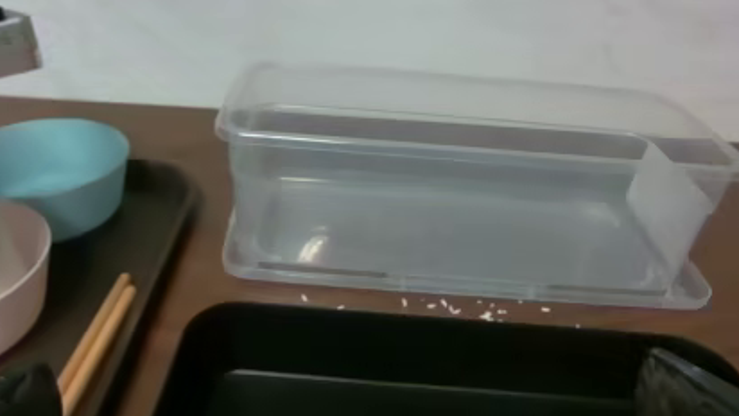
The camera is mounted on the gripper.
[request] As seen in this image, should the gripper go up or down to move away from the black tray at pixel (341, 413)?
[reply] up
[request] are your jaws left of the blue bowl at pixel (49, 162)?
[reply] nope
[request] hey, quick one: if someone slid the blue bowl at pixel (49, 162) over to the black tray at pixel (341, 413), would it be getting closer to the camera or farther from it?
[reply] closer
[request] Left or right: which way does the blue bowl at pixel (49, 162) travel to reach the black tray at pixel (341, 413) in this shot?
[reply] right
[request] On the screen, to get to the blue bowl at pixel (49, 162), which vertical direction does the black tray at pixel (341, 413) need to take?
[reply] up
